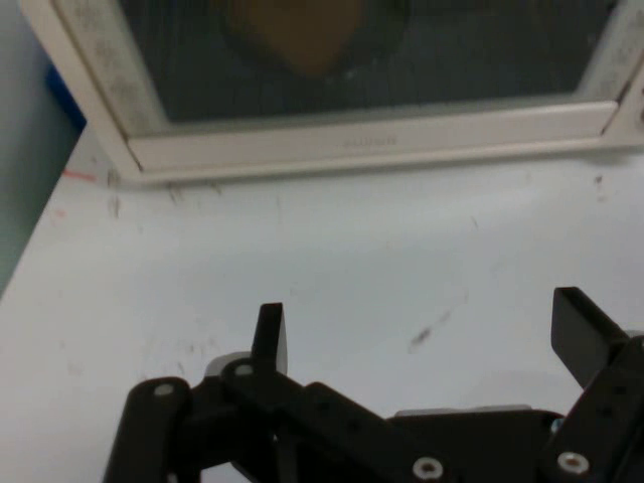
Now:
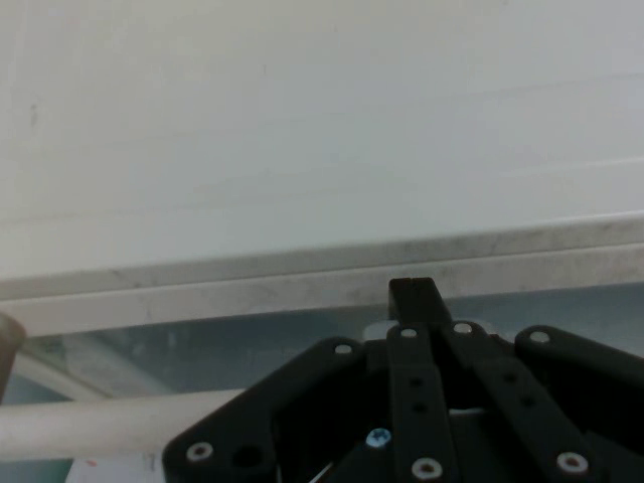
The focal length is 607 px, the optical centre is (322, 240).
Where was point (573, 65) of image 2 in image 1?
out of view
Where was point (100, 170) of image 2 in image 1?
out of view
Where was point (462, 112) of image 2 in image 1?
out of view
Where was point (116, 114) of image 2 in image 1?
out of view
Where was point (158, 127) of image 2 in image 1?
out of view
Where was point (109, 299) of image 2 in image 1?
out of view
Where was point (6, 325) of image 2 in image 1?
out of view
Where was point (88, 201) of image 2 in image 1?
out of view
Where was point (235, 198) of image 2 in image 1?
out of view
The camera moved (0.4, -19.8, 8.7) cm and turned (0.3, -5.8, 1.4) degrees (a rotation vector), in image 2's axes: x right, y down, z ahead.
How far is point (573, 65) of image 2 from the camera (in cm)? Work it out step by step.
Same point in image 1: out of view, so can't triangulate
Estimated depth ≈ 21.2 cm
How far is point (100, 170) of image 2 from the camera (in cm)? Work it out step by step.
Same point in image 1: out of view, so can't triangulate
Estimated depth ≈ 22.2 cm
